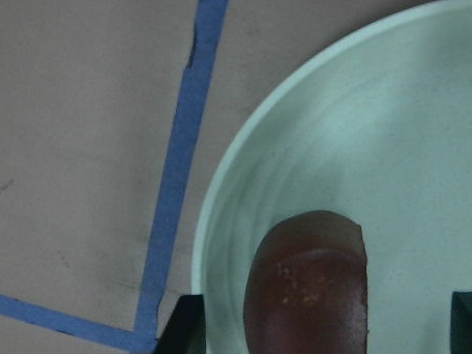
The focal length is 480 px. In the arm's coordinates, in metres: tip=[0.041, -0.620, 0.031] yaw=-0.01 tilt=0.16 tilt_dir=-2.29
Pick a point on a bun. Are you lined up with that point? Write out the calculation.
Bun: at (306, 298)
Where the gripper would land: (325, 311)
Offset right in the image ≈ -0.005 m
Offset up in the image ≈ 0.013 m
Image right, in the arm's axes = (cos(yaw), sin(yaw)) = (cos(-0.01), sin(-0.01)) = (1.000, -0.010)
Image up, in the arm's axes = (-sin(yaw), cos(yaw)) = (0.010, 1.000)
Move = offset right · image right + offset up · image up = -0.005 · (1.000, -0.010) + 0.013 · (0.010, 1.000) = (-0.005, 0.013) m
Goal = tip + move = (0.041, -0.620) + (-0.005, 0.013) = (0.036, -0.607) m
Length of the move = √((-0.005)² + 0.013²) = 0.014 m
Lined up (within 0.02 m)? 0.014 < 0.02, so yes
